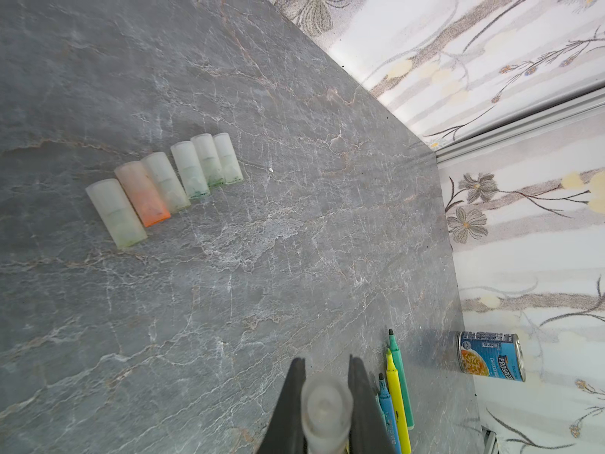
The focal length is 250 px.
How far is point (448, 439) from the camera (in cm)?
45.0
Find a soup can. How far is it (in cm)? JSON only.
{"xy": [488, 353], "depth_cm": 52.9}
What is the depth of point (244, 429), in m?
0.186
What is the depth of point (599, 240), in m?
0.569
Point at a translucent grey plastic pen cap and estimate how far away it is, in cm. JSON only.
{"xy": [225, 150], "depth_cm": 20.0}
